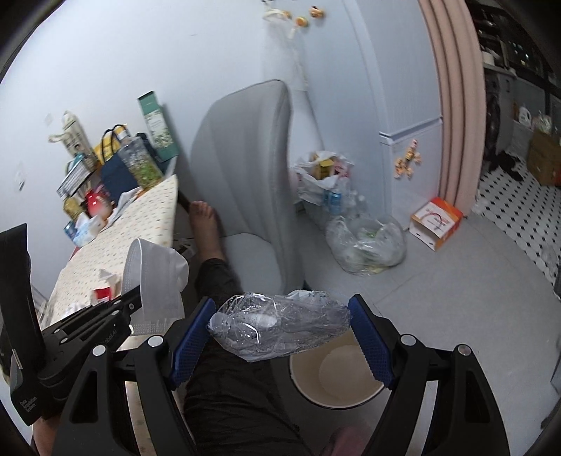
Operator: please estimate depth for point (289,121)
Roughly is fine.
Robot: Around 14 in
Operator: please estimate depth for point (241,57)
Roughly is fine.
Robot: Around 29 in
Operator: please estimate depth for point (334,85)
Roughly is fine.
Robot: Around 28 in
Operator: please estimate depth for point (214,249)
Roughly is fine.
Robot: Around 25 in
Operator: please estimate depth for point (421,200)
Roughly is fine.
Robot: Around 37 in
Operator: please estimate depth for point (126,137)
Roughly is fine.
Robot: Around 20 in
